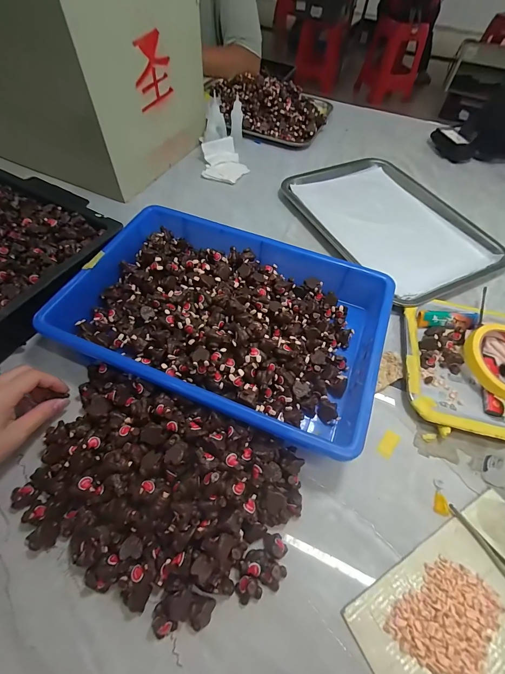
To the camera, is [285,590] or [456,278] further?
[456,278]

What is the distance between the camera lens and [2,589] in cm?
26.1

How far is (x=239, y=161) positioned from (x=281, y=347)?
48.7cm

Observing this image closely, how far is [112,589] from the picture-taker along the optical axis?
0.262m

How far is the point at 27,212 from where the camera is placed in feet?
1.496

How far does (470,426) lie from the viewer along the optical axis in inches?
13.24

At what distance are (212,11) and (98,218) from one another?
88.6 cm

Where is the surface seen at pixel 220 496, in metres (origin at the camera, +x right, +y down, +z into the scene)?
(-0.028, 0.141, 0.269)

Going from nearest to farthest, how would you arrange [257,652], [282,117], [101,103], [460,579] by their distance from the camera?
[257,652] < [460,579] < [101,103] < [282,117]

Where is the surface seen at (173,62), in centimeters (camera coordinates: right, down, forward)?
(-14.0, -48.5, 53.8)

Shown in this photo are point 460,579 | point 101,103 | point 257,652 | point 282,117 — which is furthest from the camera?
point 282,117

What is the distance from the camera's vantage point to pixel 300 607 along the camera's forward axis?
0.859 feet

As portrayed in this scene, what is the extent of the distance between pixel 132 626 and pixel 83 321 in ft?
1.035

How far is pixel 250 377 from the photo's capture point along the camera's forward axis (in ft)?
1.124

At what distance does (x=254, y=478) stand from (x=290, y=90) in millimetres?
826

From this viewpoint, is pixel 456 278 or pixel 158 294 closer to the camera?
pixel 158 294

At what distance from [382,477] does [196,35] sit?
774mm

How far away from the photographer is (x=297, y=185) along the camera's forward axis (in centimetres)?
58.7

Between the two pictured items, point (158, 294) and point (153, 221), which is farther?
point (153, 221)

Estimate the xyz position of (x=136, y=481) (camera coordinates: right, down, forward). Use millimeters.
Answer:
(-104, 129, 273)

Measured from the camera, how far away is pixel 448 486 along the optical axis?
0.319m

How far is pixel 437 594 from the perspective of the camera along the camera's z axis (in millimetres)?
265

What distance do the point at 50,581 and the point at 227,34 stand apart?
4.299ft
